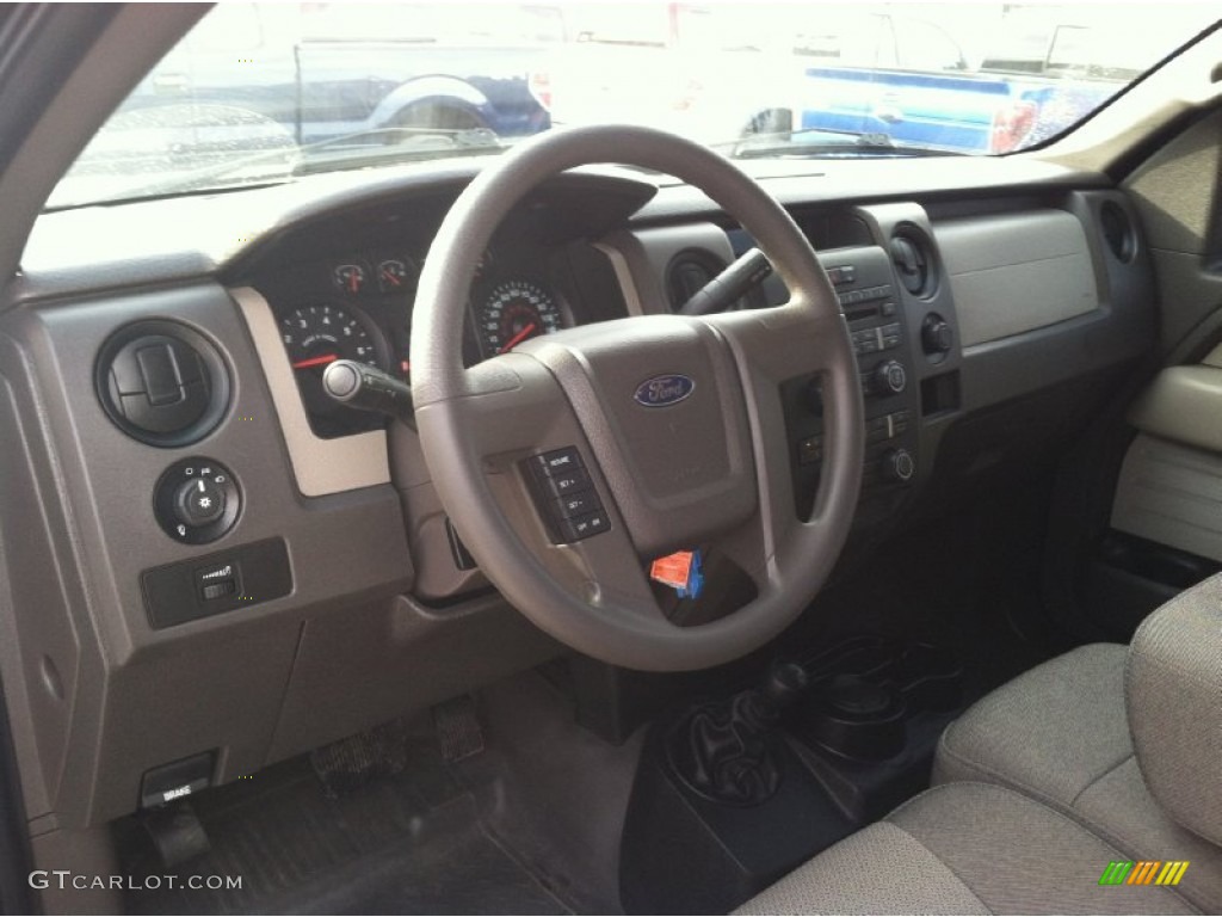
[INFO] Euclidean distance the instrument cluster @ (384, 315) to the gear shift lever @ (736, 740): 0.60 metres.
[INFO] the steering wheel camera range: 1.42 metres.
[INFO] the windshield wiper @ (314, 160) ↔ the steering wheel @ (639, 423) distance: 0.51 metres.
